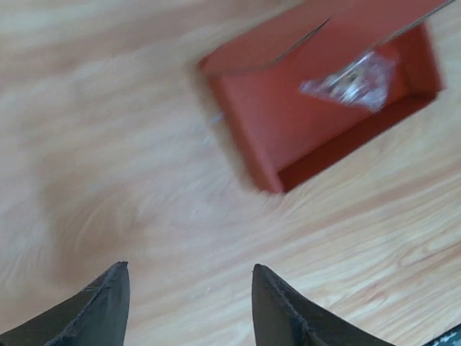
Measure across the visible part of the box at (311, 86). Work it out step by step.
True span ≈ 12.6 cm
Edges: (231, 131), (424, 24)
Span in pixels = √((424 - 231)² + (131 - 24)²) = 221 px
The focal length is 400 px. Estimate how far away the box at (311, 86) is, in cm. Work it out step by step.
Depth = focal length · true span / span in pixels = 400 · 12.6 / 221 = 22.8 cm
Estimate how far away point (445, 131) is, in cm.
27.5
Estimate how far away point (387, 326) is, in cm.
28.9
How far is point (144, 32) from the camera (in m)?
0.203
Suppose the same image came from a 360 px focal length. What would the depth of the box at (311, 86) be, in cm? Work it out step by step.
Depth = focal length · true span / span in pixels = 360 · 12.6 / 221 = 20.5 cm
